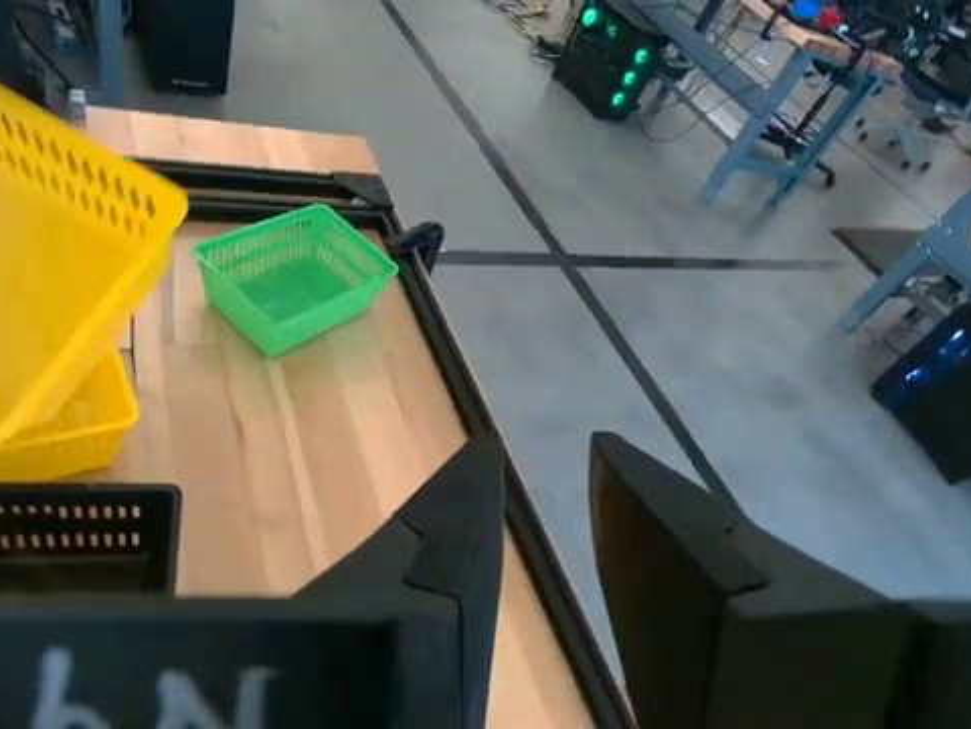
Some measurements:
Should the operator aim the camera further right or left to push the bright green basket @ column 298, row 272 out of the frame sooner? right
Pushed sideways the long way to the frame's border, which border does the bright green basket @ column 298, row 272 hit, right or left? right
